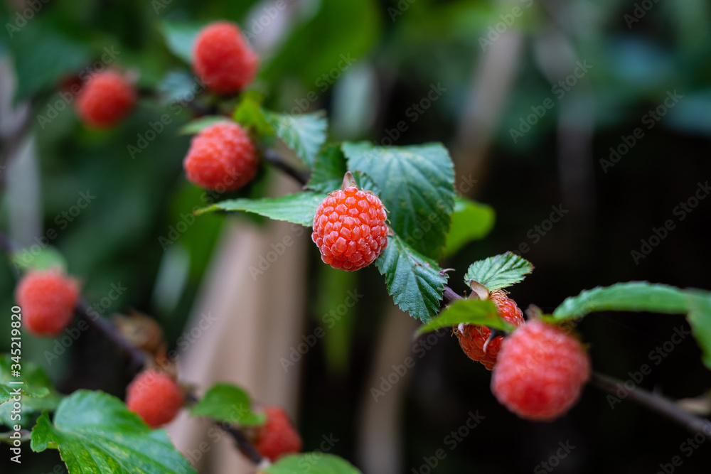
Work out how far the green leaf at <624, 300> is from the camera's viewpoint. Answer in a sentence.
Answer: The range from the camera to the green leaf at <624, 300> is 4 inches.
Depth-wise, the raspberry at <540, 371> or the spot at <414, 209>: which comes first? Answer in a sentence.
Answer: Comparing how far the raspberry at <540, 371> and the spot at <414, 209> are from the camera, the nearer is the raspberry at <540, 371>.
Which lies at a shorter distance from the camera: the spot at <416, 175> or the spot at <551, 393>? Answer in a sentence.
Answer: Looking at the spot at <416, 175> and the spot at <551, 393>, the camera sits closer to the spot at <551, 393>.
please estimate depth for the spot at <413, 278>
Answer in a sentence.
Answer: The spot at <413, 278> sits 5 inches from the camera.
